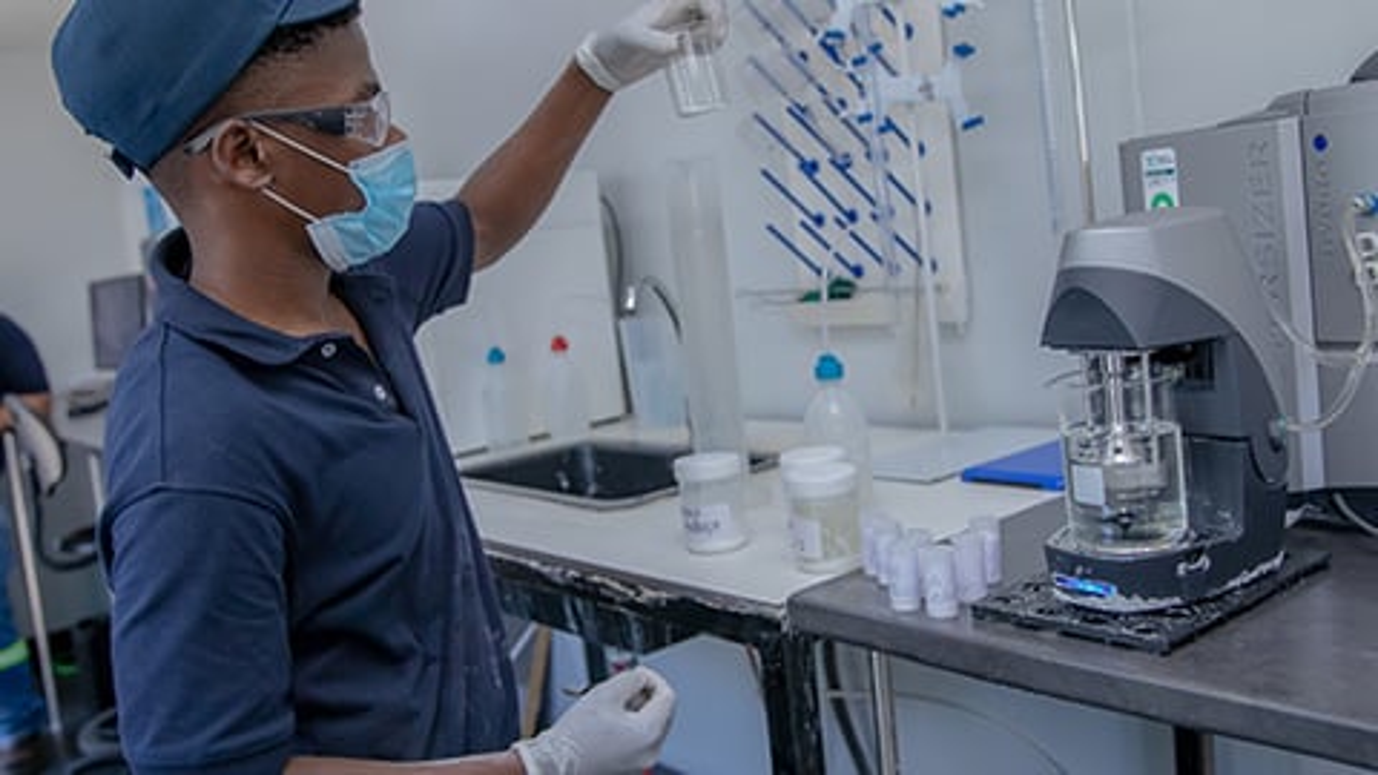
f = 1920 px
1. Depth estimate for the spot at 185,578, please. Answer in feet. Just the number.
4.6
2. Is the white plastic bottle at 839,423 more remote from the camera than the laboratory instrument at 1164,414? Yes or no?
yes
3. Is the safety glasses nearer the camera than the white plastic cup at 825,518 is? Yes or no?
yes
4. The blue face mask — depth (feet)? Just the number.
5.3
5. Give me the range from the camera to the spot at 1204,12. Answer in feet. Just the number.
6.6
